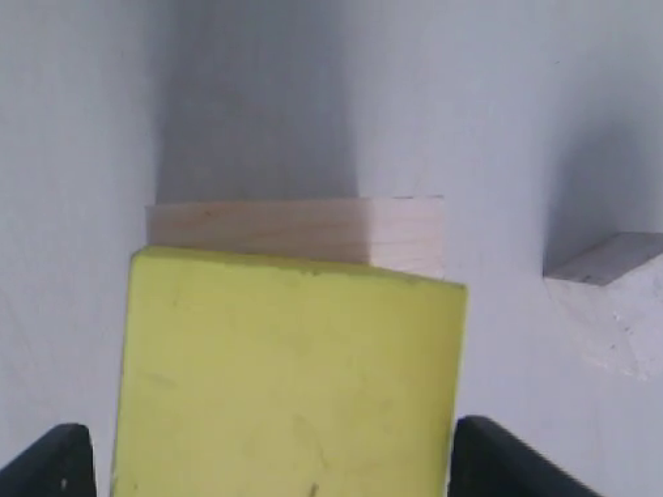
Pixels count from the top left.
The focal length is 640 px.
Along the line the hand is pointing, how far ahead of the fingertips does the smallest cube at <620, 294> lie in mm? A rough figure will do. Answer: 112mm
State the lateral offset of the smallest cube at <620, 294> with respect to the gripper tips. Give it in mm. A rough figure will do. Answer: 125mm right
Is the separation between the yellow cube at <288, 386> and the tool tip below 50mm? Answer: yes
